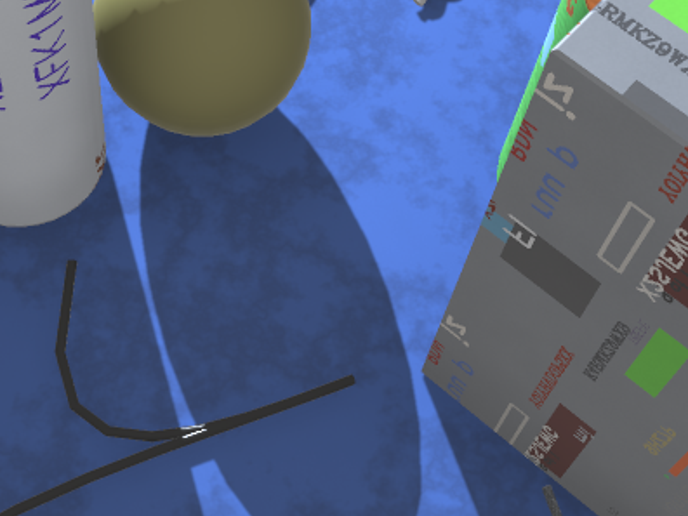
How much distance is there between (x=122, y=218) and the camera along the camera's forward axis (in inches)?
16.78

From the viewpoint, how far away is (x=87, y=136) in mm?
398

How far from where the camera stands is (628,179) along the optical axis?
0.282m

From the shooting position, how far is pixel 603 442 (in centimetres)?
36.5

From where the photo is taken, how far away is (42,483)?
1.259 feet

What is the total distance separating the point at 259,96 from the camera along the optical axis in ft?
1.334
